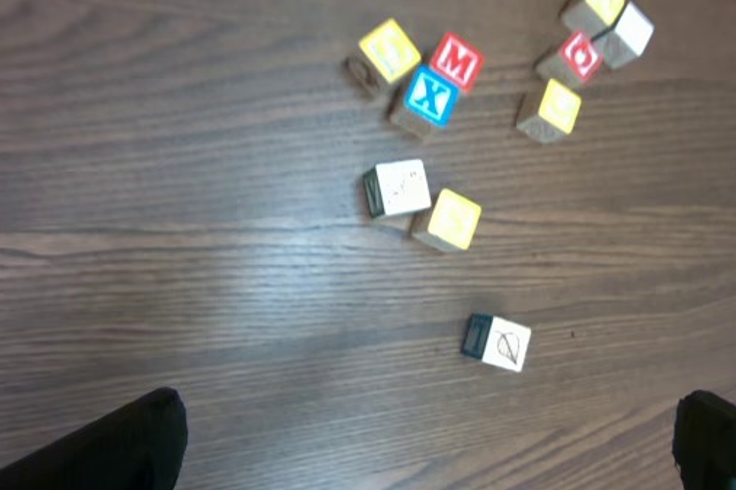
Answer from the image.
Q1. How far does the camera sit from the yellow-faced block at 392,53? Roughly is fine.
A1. approx. 11 inches

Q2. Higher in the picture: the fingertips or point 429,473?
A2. the fingertips

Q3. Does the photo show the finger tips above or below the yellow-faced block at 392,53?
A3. below

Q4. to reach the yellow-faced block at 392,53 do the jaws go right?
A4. no

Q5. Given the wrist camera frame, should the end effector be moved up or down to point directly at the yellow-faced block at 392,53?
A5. up

